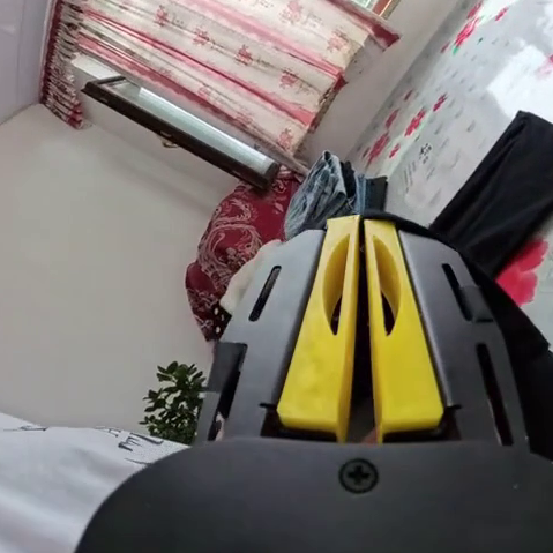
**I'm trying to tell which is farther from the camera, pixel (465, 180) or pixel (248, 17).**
pixel (248, 17)

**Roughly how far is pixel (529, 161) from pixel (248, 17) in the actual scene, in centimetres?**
241

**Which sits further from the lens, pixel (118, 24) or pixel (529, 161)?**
pixel (118, 24)

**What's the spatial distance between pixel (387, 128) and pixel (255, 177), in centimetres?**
111

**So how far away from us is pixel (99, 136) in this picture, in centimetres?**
305

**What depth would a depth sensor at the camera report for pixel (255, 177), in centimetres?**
254

